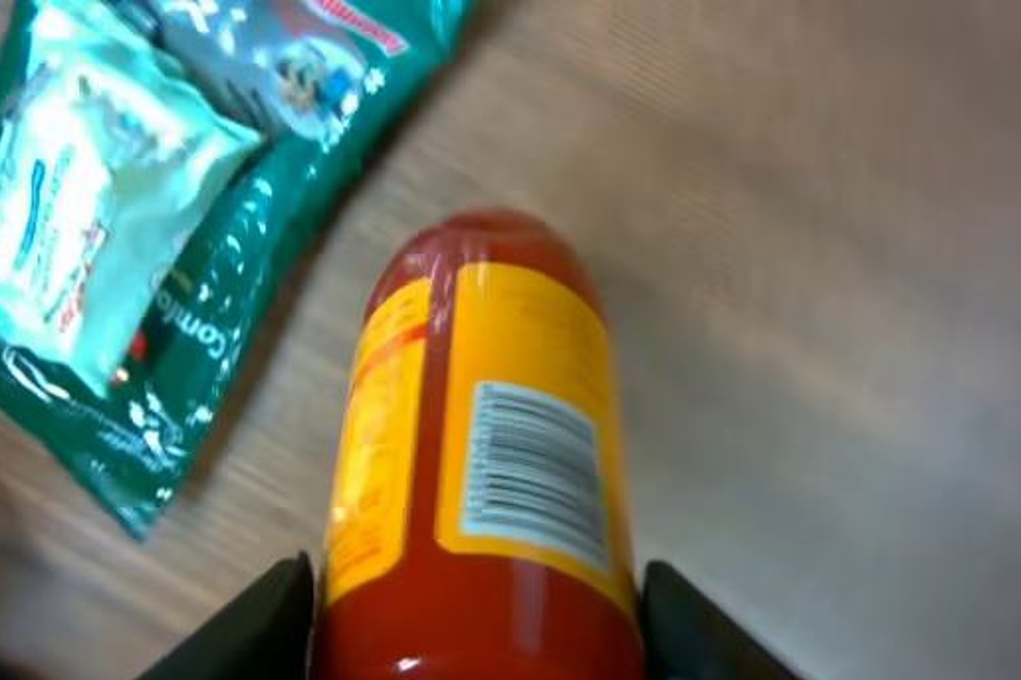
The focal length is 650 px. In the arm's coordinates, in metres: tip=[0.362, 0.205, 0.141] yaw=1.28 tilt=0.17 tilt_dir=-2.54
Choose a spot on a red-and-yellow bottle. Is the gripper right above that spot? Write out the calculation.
Red-and-yellow bottle: at (482, 456)
Going straight down, the gripper lands at: (532, 319)
Offset right in the picture ~ 0.001 m
Offset up in the picture ~ 0.022 m, after correcting for the viewing angle (in raw pixels, the point is below the landing spot)
Picture right, in the arm's axes = (cos(yaw), sin(yaw)) = (cos(1.28), sin(1.28)) = (0.287, 0.958)
Picture up, in the arm's axes = (-sin(yaw), cos(yaw)) = (-0.958, 0.287)
Move = offset right * picture right + offset up * picture up = 0.001 * (0.287, 0.958) + 0.022 * (-0.958, 0.287) = (-0.021, 0.007) m
Goal = tip + move = (0.362, 0.205) + (-0.021, 0.007) = (0.341, 0.212) m
Length of the move = sqrt((-0.021)**2 + 0.007**2) = 0.022 m
Lined up (within 0.02 m)? 0.022 >= 0.02, so no
